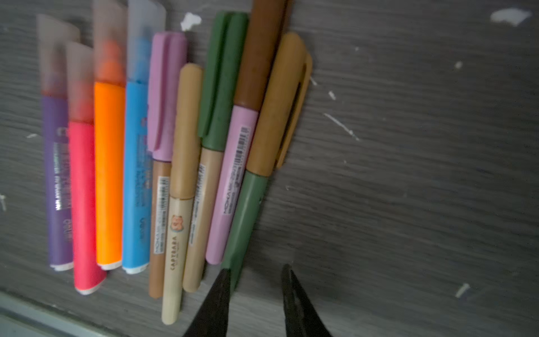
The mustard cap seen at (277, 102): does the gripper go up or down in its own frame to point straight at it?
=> up
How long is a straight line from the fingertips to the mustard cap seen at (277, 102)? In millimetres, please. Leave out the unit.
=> 80
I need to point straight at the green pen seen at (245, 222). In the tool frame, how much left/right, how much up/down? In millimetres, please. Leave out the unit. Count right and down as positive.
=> [-6, -22]
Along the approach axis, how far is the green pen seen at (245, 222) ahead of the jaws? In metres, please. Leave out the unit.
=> 0.014
